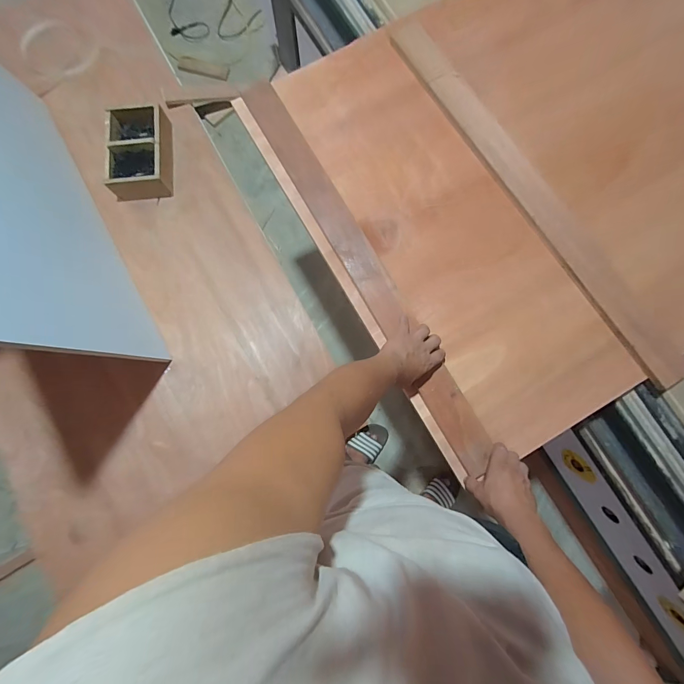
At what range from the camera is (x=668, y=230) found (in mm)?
746

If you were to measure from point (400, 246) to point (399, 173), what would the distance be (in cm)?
17.5

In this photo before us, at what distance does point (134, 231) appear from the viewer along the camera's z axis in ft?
4.530

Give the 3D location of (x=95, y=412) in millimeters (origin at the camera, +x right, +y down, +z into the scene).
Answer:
(-931, 267, 1281)

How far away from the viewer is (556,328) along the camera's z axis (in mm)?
710

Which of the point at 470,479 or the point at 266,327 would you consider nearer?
the point at 470,479

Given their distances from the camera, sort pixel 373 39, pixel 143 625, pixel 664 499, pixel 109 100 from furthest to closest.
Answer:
pixel 109 100 → pixel 373 39 → pixel 664 499 → pixel 143 625

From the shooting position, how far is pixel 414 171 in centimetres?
77.2

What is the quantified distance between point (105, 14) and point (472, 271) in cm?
230.7

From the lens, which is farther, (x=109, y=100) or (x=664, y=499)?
(x=109, y=100)

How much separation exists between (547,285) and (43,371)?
5.304ft

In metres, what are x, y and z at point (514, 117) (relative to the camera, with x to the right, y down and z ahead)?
(0.418, -0.543, 0.822)

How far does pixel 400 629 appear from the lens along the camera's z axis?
18.3 cm

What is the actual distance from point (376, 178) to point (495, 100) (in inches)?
14.43

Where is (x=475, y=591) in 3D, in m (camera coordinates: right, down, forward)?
(0.110, 0.206, 0.280)

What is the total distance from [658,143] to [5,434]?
7.190 feet

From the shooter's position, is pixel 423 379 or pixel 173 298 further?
pixel 173 298

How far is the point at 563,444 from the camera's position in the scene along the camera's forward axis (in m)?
1.041

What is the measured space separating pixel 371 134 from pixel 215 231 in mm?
847

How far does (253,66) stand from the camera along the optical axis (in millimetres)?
1667

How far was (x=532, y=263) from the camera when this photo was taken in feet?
2.353

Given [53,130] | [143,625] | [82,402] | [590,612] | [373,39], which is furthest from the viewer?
[53,130]

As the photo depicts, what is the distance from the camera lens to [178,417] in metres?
1.265
